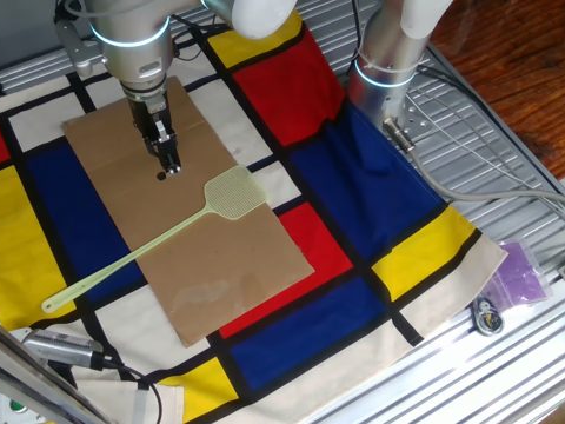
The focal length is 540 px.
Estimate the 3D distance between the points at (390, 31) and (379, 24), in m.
0.026
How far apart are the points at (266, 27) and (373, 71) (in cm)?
47.3
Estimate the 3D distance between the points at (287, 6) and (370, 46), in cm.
42.8
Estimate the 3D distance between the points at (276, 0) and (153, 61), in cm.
18.9
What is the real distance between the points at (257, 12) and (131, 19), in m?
0.151
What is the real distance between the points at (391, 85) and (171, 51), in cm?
51.2
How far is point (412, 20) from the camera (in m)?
0.917
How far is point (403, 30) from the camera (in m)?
0.948
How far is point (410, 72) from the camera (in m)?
1.059
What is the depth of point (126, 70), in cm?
71.8
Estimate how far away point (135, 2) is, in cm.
62.4
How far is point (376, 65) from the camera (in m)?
1.043
